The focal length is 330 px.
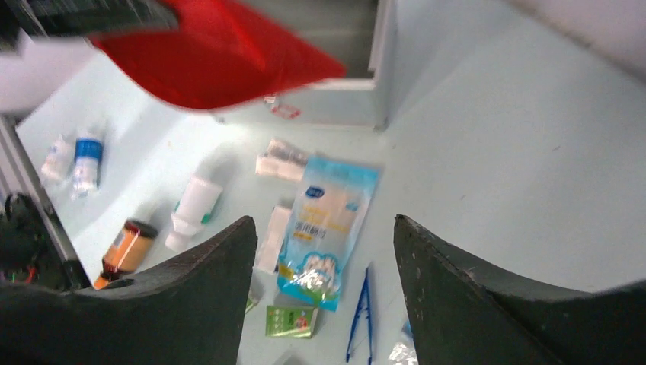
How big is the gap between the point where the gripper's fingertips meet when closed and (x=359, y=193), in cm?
27.3

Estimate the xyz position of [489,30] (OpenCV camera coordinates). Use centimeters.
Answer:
(22.1, -20.8, 43.7)

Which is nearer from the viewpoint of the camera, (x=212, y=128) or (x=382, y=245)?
(x=382, y=245)

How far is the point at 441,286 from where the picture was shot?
8.8 cm

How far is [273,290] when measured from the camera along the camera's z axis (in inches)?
16.34

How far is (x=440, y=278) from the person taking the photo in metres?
0.09

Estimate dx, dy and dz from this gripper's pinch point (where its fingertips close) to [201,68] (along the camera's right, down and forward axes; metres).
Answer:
(-0.093, -0.104, 0.097)

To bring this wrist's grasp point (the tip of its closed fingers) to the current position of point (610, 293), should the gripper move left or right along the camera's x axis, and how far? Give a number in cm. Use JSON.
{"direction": "right", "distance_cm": 3.6}

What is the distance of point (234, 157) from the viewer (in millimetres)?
477

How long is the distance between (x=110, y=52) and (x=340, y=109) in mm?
233

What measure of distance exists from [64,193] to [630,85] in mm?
814

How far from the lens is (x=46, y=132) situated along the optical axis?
1.916ft

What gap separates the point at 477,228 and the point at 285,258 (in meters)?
0.23

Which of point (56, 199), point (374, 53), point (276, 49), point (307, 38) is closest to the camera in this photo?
point (276, 49)

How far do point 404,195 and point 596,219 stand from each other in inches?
8.08

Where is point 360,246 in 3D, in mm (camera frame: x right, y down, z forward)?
(43, 78, 404)

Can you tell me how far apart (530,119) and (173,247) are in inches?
18.82

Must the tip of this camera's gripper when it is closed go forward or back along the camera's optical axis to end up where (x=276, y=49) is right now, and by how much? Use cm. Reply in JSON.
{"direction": "forward", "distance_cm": 6.2}

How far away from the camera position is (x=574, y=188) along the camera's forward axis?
0.36m

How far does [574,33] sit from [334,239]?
15.68 inches

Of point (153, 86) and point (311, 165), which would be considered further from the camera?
point (311, 165)

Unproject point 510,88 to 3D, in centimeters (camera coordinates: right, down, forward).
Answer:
(23.4, -12.0, 41.0)

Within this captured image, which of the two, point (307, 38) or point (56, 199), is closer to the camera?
point (307, 38)

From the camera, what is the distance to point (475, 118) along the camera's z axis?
0.41 meters

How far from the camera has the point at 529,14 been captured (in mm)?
431

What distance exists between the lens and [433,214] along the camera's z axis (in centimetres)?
39.3

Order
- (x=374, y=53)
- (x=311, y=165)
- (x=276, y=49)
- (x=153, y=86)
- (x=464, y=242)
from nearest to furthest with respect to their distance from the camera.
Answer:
(x=276, y=49) < (x=153, y=86) < (x=374, y=53) < (x=464, y=242) < (x=311, y=165)
